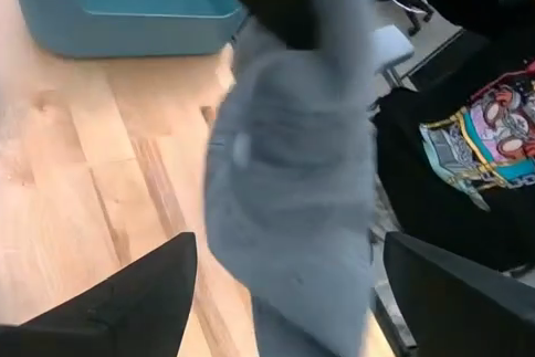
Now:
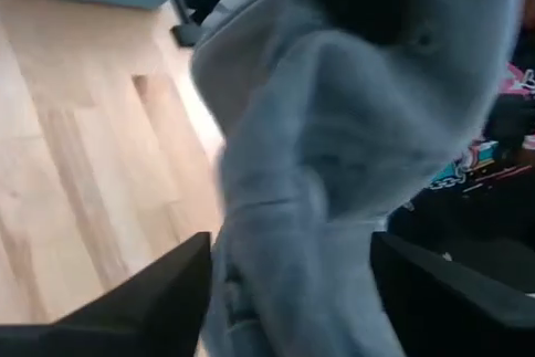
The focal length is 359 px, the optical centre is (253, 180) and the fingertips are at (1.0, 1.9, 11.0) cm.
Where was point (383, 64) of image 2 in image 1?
[302, 64]
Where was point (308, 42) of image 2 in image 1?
[258, 61]
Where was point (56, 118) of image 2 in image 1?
[144, 145]
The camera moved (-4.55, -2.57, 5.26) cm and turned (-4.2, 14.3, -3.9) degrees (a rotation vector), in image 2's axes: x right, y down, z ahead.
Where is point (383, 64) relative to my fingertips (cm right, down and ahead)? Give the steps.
Same point in image 1: (302, 64)
Lens distortion: small
Corrected for the turn = (302, 64) rotated by (4.2, -14.3, 3.9) degrees = (221, 35)
Shift in x = 221 - 383 = -162 px
Pixels from centre = 221 - 253 = -32 px
Depth = (focal length * move right - pixels from centre * move ahead) / shift = (359 * (-4.55) - (-32) * 5.26) / (-162) = (-1633.45 - (-168.32)) / (-162) = -1465.13 / (-162) = 9.0 cm
Right of the camera = (x - centre x) * depth / focal length = (383 - 253) * 9.0 / 359 = 3.3 cm
Down from the camera = (y - centre y) * depth / focal length = (64 - 180) * 9.0 / 359 = -2.9 cm
From the fingertips = (right, down, depth) - fingertips = (3.3, -2.9, 9.0) - (1.0, 1.9, 11.0) = (2.3, -4.8, -2.0) cm
Is that point where the fingertips would close? no
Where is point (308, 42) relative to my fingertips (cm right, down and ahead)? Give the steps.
Same point in image 1: (258, 61)
Lens distortion: small
Corrected for the turn = (258, 61) rotated by (4.2, -14.3, 3.9) degrees = (175, 25)
Shift in x = 175 - 308 = -133 px
Pixels from centre = 175 - 253 = -78 px
Depth = (focal length * move right - pixels from centre * move ahead) / shift = (359 * (-4.55) - (-78) * 5.26) / (-133) = (-1633.45 - (-410.28)) / (-133) = -1223.17 / (-133) = 9.2 cm
Right of the camera = (x - centre x) * depth / focal length = (308 - 253) * 9.2 / 359 = 1.4 cm
Down from the camera = (y - centre y) * depth / focal length = (42 - 180) * 9.2 / 359 = -3.5 cm
From the fingertips = (right, down, depth) - fingertips = (1.4, -3.5, 9.2) - (1.0, 1.9, 11.0) = (0.4, -5.4, -1.8) cm
Is that point where the fingertips would close? no
